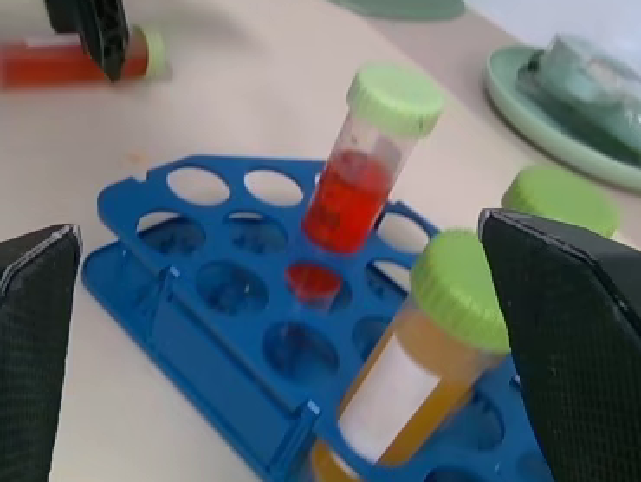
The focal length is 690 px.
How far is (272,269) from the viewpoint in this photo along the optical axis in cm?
27.0

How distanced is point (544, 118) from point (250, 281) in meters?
0.349

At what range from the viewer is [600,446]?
7.7 centimetres

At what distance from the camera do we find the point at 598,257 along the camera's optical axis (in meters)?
0.082

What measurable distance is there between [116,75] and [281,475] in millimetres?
244

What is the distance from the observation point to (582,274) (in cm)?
8.0

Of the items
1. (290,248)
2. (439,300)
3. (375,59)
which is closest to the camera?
(439,300)

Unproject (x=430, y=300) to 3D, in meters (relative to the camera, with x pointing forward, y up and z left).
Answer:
(0.180, -0.015, -0.027)

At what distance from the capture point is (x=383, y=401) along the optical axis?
202mm

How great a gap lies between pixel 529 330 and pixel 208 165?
0.734 feet

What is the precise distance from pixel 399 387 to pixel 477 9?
62.8 centimetres

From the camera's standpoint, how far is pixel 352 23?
2.038 feet

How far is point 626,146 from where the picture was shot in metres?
0.540

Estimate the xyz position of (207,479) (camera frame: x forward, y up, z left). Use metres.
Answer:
(0.250, -0.086, 0.041)

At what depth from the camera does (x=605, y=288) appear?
0.255 ft

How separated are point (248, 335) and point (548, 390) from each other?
0.161 meters

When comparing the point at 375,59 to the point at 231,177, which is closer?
the point at 231,177

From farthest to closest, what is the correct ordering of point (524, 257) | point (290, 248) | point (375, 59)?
1. point (375, 59)
2. point (290, 248)
3. point (524, 257)

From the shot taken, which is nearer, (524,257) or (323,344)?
(524,257)

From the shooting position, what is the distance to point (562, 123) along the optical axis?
536 millimetres

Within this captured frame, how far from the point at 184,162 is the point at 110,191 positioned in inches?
1.53

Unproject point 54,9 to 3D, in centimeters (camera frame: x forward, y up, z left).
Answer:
(34.9, 12.5, 14.3)
